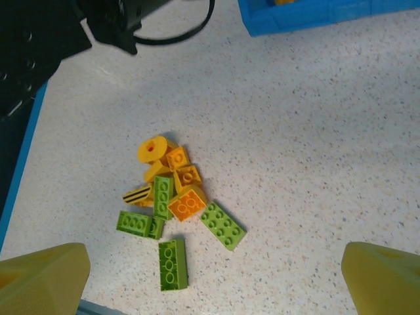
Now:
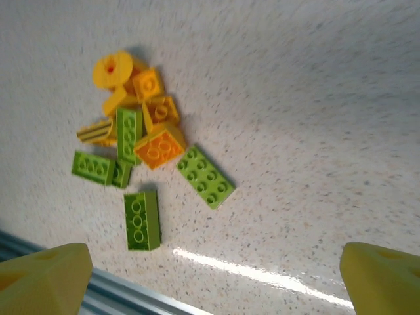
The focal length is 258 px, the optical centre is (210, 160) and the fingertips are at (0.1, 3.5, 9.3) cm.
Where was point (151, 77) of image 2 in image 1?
[180, 153]
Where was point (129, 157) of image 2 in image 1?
[163, 213]
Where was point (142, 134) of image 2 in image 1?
[173, 194]
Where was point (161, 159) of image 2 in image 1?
[188, 212]
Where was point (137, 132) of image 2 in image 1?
[169, 193]
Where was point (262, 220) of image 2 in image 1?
[269, 257]
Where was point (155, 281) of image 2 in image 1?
out of view
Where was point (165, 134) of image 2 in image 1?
[191, 192]
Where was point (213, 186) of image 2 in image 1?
[229, 231]
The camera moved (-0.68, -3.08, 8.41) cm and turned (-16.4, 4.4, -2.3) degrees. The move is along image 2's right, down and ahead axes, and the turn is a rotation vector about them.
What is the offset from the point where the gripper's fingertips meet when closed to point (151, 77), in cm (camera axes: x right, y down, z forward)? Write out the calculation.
Same point in image 1: (180, 153)
Lens distortion: small
Without the rotation = (180, 153) rotated by (16.4, -4.4, 2.3) degrees = (159, 74)
Disparity in x = 159 - 151 = 8 px, too small to triangulate
Estimated depth ~ 29.7 cm
Right of the camera = (x - centre x) * depth / focal length = (151 - 210) * 29.7 / 258 = -6.8 cm
Down from the camera = (y - centre y) * depth / focal length = (77 - 160) * 29.7 / 258 = -9.6 cm
Offset = (right, down, depth) - fingertips = (-6.8, -9.6, 29.7) - (0.1, 3.5, 9.3) = (-6.9, -13.1, 20.4) cm
Between the fingers? no
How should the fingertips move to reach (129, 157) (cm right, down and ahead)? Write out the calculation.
Same point in image 1: (163, 213)
Lens distortion: small, but the point shifts too little to triangulate reliably
Estimated depth ~ 30.7 cm
Right of the camera = (x - centre x) * depth / focal length = (129 - 210) * 30.7 / 258 = -9.6 cm
Down from the camera = (y - centre y) * depth / focal length = (157 - 160) * 30.7 / 258 = -0.4 cm
Offset = (right, down, depth) - fingertips = (-9.6, -0.4, 30.7) - (0.1, 3.5, 9.3) = (-9.7, -3.9, 21.4) cm
Between the fingers? no
